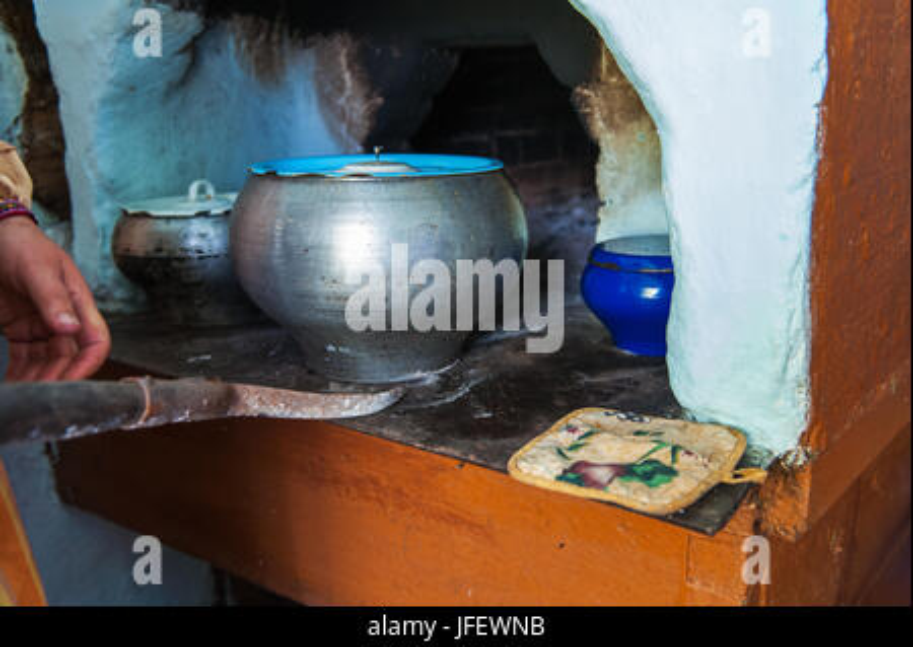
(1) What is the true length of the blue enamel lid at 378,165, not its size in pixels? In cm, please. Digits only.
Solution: 25.0
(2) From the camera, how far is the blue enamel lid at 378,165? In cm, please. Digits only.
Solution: 114.5
